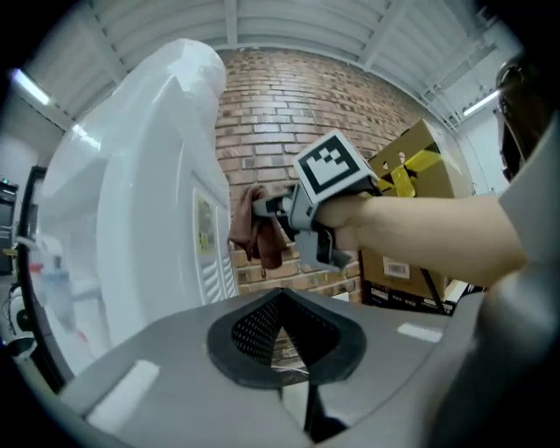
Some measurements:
depth at point 210,169	0.186 meters
depth to point 324,121	0.582 meters
more remote of point 183,138 and point 388,127	Point 388,127
point 296,240 depth (from camera)	0.189 meters
line length point 388,127 to point 183,138	1.218 meters
which farther point 386,241 vs point 341,113	Point 341,113
3D distance between point 324,121 and point 210,169	0.693 meters
3D dist point 386,241 to point 296,240	0.114 meters
